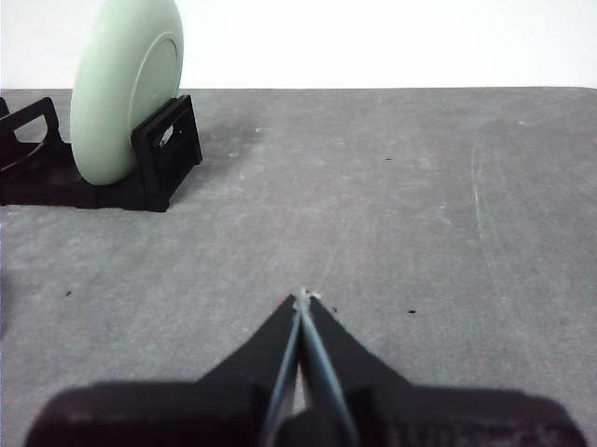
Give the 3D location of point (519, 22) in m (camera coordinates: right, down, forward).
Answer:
(0.322, -0.302, 0.637)

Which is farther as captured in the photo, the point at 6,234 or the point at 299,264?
the point at 6,234

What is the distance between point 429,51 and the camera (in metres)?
0.67

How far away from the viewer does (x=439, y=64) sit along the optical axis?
2.236ft

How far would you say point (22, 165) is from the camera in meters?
0.45

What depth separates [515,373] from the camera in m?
0.24

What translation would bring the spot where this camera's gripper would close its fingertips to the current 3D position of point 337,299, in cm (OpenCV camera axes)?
(2.2, 2.9, 16.4)

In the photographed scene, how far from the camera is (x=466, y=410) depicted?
0.06m

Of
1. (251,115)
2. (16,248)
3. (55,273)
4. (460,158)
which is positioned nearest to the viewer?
(55,273)

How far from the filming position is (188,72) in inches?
28.35

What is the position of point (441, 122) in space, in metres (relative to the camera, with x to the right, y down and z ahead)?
(0.184, -0.136, 0.572)

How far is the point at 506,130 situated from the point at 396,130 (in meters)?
0.14

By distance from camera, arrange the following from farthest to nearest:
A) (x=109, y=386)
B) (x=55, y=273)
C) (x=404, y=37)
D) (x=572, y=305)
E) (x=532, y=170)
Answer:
(x=404, y=37)
(x=532, y=170)
(x=55, y=273)
(x=572, y=305)
(x=109, y=386)

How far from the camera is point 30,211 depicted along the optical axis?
16.06 inches

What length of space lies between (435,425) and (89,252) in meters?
0.36

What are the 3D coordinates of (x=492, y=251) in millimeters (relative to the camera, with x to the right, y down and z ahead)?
(149, 24, 336)

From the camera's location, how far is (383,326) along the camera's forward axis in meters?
0.28

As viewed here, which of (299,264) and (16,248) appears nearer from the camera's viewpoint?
(299,264)

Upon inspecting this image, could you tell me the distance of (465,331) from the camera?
271 mm

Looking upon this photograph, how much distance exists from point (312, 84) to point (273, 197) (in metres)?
0.37

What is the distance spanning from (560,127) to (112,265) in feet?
1.79

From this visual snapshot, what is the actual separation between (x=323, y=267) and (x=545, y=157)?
1.016 ft

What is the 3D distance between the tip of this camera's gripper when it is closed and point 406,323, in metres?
0.16

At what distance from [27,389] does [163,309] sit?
88mm

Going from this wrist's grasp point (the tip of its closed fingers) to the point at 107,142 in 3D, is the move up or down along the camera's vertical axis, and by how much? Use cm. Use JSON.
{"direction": "up", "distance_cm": 9.1}

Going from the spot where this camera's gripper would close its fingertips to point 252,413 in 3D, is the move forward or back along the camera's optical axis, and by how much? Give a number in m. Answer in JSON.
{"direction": "back", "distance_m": 0.079}

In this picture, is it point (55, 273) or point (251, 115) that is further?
point (251, 115)
